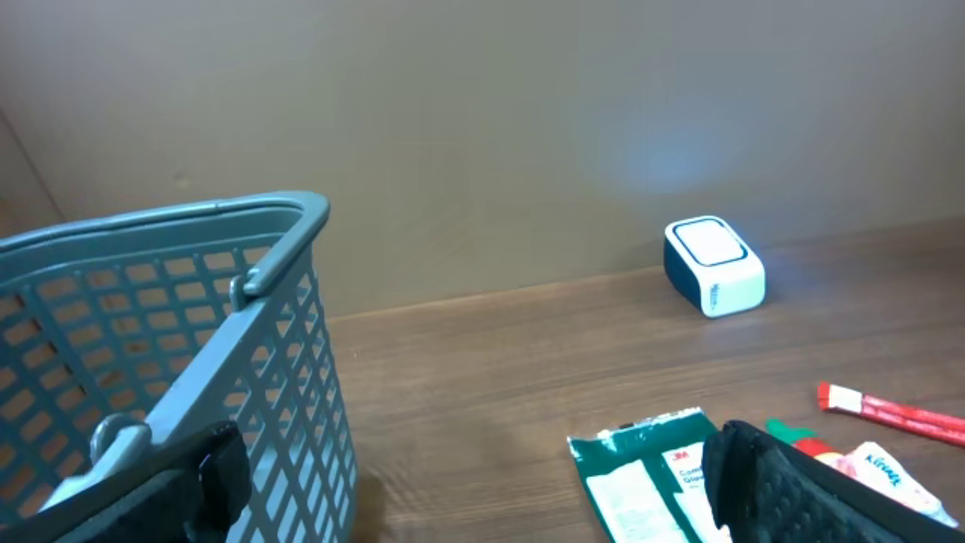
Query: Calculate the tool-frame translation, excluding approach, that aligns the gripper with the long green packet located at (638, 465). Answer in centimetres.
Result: right by 13.6 cm; down by 26.8 cm
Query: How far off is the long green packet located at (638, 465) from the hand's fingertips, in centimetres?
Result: 38.4 cm
